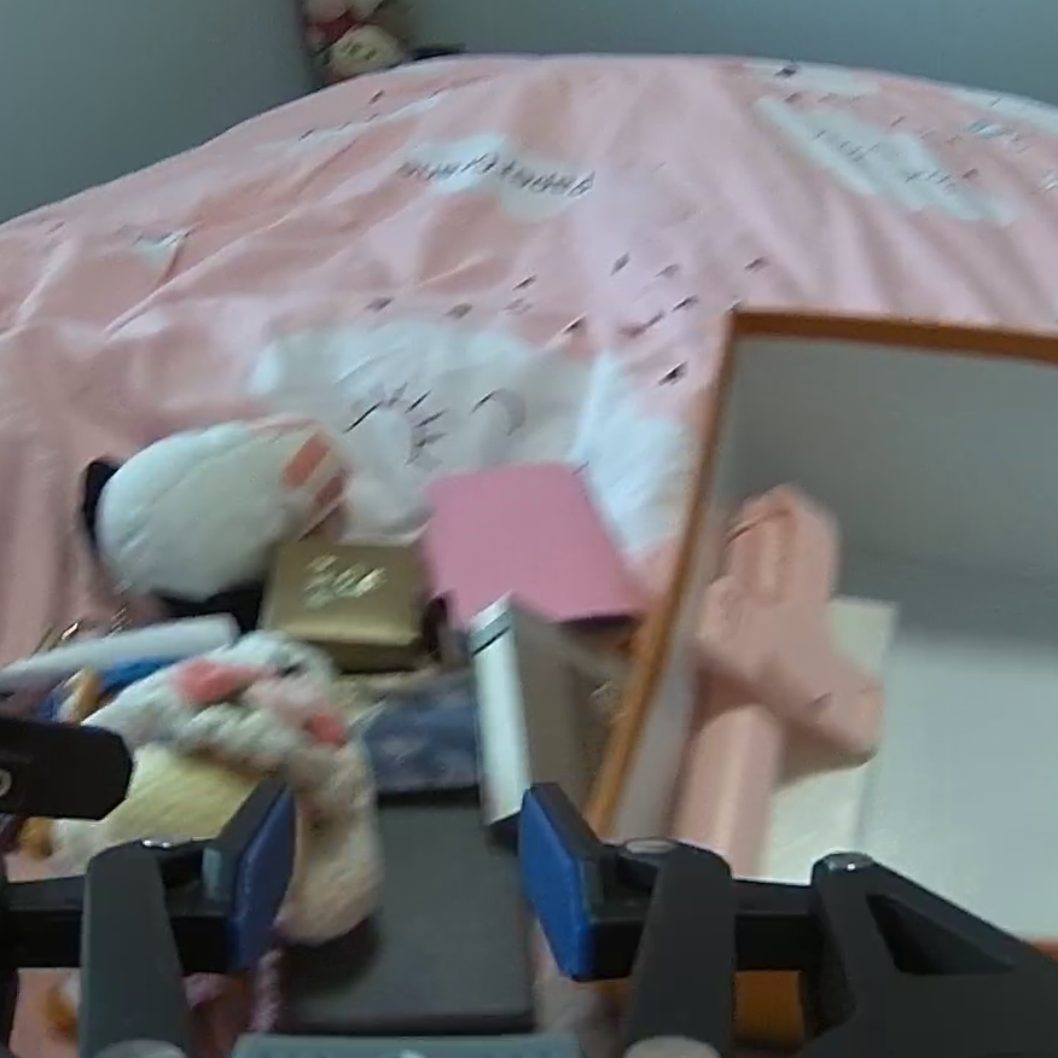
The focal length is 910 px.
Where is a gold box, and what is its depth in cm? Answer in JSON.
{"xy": [346, 589], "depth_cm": 35.3}
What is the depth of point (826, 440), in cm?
32.0
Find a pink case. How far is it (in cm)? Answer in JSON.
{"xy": [528, 547], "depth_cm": 37.2}
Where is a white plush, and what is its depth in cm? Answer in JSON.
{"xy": [208, 524], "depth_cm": 36.3}
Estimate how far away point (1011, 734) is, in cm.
27.6
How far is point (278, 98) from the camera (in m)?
2.041
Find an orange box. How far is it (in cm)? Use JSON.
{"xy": [1028, 341], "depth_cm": 25.0}
